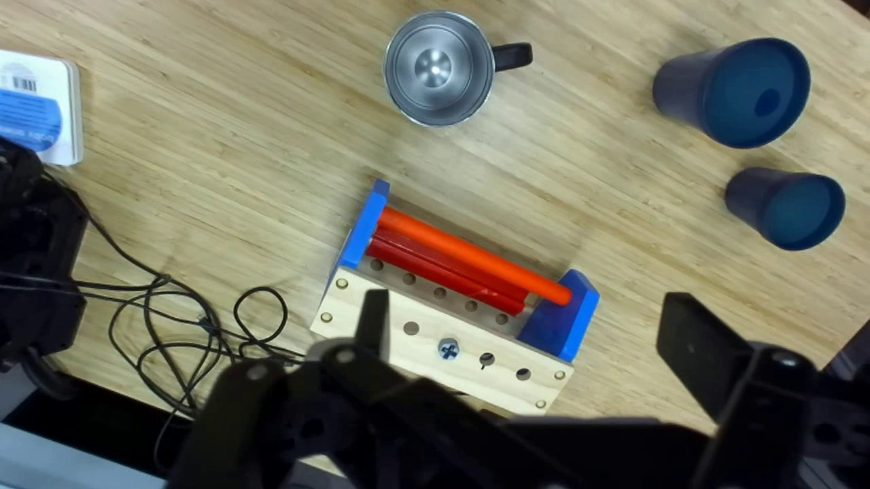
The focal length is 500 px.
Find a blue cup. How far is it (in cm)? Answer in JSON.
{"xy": [732, 90], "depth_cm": 41.6}
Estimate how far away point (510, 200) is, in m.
0.56
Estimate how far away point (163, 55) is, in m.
0.49
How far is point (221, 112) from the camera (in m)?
0.51
